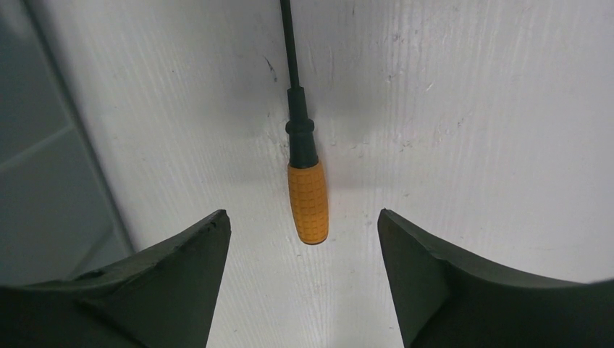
Q1. how far is the orange handle at (x=307, y=204) from point (x=240, y=175) in real life
Report lengths in inches.
A1. 1.9 in.

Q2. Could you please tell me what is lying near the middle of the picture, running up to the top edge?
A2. A thin tool with a two-coloured handle

Q3. For this image, is the camera closer to point (x=473, y=106) or not, when compared with point (x=520, y=17)? Yes or no?
A3. No.

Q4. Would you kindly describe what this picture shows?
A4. A slender tool with an orange and dark green handle lies on a pale, speckled surface, with two black gripper fingers at the bottom and a grey object along the left edge.

Q5. How far does the camera sit from the orange handle at (x=307, y=204) (inches)?
A5. 7.1 in.

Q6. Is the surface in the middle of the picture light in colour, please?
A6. Yes, it is.

